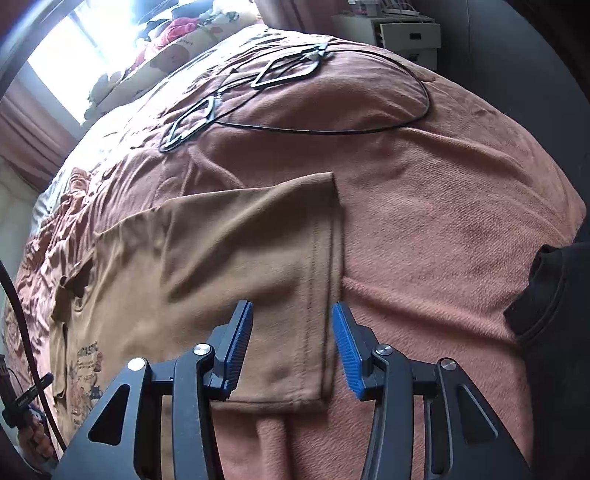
Checking: how far is the rust-brown blanket at pixel <442, 206> from pixel <231, 91> in cm? 30.7
More than 8 cm between the camera and the rust-brown blanket at pixel <442, 206>? True or false? true
I'd like the distance from the camera to pixel <456, 213>. [cm] 13.9
